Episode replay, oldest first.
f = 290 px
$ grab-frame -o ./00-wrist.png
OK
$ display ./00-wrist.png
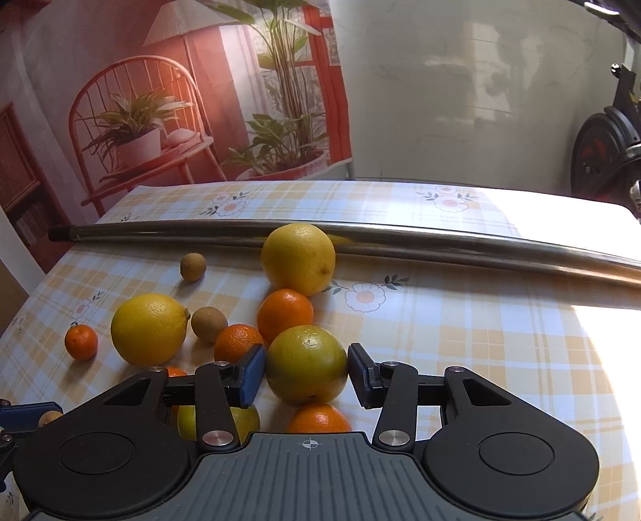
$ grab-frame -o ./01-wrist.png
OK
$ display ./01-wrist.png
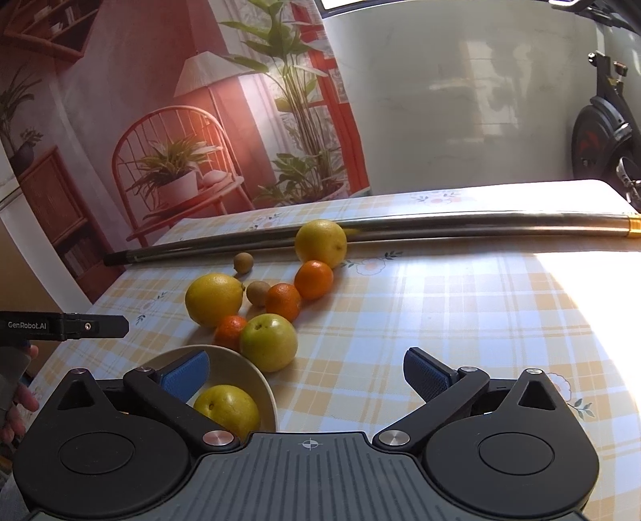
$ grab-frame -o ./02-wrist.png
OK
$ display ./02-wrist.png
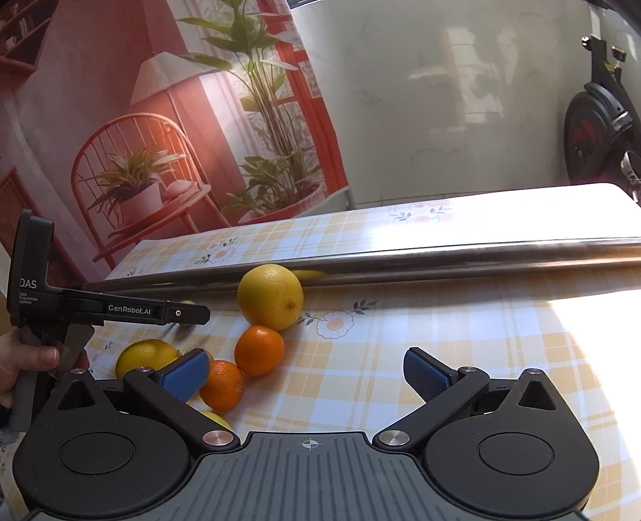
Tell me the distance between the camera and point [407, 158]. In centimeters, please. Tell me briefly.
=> 118.0 centimetres, roughly.
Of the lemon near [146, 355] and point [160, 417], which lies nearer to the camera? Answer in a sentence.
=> The closer one is point [160, 417].
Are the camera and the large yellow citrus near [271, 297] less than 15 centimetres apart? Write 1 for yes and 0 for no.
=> 0
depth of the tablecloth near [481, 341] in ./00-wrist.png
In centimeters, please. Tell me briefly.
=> Around 17.8 centimetres.
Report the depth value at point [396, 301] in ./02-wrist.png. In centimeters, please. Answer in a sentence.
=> It's 23.9 centimetres away.
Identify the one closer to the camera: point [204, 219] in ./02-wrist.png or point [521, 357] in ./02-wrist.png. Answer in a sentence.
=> That would be point [521, 357] in ./02-wrist.png.
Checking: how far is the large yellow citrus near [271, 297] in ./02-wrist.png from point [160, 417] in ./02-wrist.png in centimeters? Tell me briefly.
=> Around 16.6 centimetres, point to point.
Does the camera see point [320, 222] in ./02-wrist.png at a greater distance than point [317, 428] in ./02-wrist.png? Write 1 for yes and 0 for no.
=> 1
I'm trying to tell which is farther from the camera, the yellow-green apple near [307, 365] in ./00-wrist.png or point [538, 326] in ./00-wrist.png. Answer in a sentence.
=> The farther one is point [538, 326] in ./00-wrist.png.
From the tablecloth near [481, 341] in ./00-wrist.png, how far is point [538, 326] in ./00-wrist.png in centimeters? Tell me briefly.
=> Just about 5.2 centimetres.
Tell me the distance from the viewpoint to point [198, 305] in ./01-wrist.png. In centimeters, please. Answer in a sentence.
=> Its depth is about 28.6 centimetres.
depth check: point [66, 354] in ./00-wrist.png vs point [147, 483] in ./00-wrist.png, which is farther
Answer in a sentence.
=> I think point [66, 354] in ./00-wrist.png.
